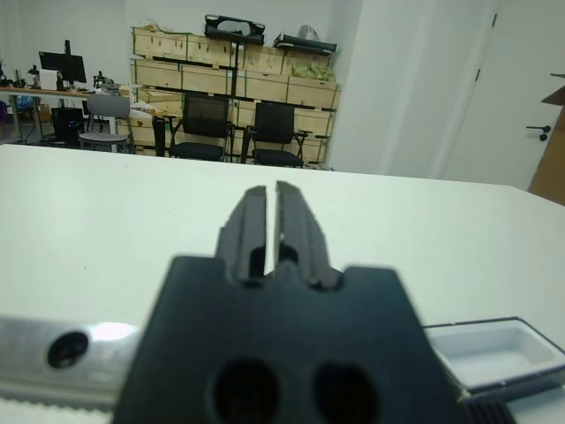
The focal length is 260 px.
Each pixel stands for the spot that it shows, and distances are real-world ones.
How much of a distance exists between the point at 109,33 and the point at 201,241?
13.624ft

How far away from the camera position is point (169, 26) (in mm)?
2641

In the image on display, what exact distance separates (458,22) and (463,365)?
3169 mm

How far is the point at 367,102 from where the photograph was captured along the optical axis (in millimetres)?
2638

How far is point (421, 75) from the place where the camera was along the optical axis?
2456 mm

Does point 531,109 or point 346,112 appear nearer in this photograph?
point 531,109

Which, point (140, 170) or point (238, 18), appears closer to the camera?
point (140, 170)

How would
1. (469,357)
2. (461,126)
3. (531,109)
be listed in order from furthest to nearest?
(461,126)
(531,109)
(469,357)

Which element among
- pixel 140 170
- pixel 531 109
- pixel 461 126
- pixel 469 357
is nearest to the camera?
pixel 469 357

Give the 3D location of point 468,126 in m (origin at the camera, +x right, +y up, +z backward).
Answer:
(1.912, 0.823, -2.455)

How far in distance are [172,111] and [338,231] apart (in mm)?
2824

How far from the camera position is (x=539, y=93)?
5.907ft

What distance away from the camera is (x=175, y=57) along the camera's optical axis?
2621 mm

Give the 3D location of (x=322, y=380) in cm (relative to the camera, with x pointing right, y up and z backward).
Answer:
(0.9, -2.8, -4.3)

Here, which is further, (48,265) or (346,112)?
(346,112)

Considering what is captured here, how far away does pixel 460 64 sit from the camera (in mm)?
2388

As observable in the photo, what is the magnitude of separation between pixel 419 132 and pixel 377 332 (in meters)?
3.135

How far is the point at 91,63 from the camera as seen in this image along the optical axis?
3.296 meters

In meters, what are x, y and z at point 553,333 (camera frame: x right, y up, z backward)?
(0.279, -0.117, -0.241)

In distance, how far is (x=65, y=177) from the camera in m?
0.426

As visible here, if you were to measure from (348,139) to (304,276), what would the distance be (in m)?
2.969

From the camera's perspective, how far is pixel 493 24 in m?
2.203

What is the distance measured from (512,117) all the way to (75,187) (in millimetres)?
2874
